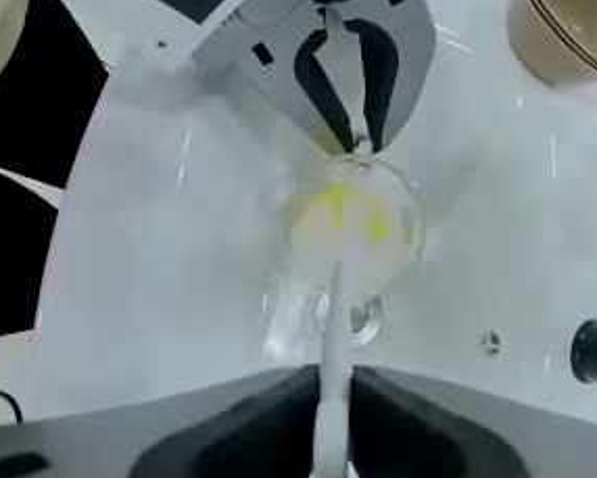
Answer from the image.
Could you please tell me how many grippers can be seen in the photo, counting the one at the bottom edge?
Two grippers.

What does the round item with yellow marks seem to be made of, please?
Clear glass or plastic.

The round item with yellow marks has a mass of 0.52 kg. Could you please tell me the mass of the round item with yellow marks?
The round item with yellow marks has a mass of 0.52 kg.

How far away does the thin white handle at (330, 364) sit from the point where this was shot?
Roughly 4.2 inches.

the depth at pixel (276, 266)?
About 6.6 inches.

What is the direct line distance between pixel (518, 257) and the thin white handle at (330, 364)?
Looks like 5.9 inches.

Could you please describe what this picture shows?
Seen from above, two grippers work over a white sink-like basin, one holding a white stick-like tool in the foreground and the other holding a clear round item with yellow marks on it.

